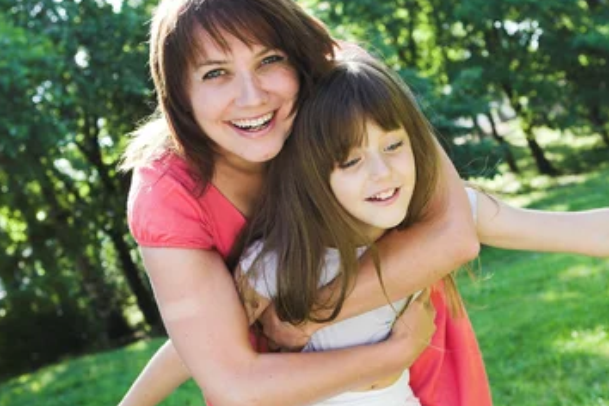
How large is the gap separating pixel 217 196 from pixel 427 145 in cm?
60

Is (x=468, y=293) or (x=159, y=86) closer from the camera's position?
(x=159, y=86)

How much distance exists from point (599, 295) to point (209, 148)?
5.92 m

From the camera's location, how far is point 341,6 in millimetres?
17680

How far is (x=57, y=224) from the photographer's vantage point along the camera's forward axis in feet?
53.5

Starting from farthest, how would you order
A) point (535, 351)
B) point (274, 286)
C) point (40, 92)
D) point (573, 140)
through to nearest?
point (573, 140)
point (40, 92)
point (535, 351)
point (274, 286)

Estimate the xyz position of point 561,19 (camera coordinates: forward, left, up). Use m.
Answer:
(22.34, -6.46, 4.60)

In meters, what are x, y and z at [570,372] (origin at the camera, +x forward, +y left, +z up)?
(5.84, -1.78, -1.13)

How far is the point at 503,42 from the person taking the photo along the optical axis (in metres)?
23.6

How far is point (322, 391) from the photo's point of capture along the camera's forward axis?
2.14 m

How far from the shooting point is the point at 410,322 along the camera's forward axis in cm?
234

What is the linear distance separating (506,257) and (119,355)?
19.3ft

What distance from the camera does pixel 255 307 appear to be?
232cm

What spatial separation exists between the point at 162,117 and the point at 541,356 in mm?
4503

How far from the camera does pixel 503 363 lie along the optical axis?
6503mm

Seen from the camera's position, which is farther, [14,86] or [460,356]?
[14,86]

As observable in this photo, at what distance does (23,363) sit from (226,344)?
50.3 feet

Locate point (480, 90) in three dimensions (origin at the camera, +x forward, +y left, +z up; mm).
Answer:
(21884, -4337, 2766)

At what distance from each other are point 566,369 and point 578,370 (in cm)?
15

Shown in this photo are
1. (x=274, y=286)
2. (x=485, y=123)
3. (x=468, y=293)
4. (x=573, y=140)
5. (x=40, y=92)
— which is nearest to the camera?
(x=274, y=286)

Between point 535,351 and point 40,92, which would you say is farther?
point 40,92

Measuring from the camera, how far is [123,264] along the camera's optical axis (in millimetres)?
17576

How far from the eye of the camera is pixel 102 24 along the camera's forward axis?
12.6 m
